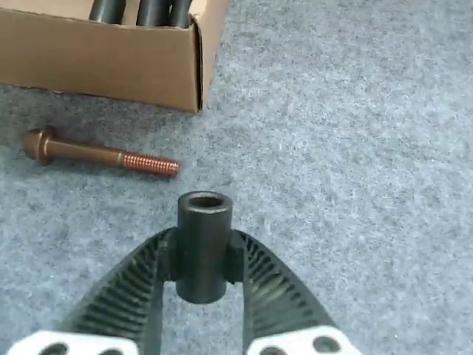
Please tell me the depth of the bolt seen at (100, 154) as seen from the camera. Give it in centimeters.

16.3 cm

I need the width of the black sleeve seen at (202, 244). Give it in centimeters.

1.7 cm

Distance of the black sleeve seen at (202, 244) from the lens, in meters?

0.110 m

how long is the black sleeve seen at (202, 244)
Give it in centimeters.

3.8 cm

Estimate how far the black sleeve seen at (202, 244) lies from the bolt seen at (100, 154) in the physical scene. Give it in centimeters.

8.2 cm

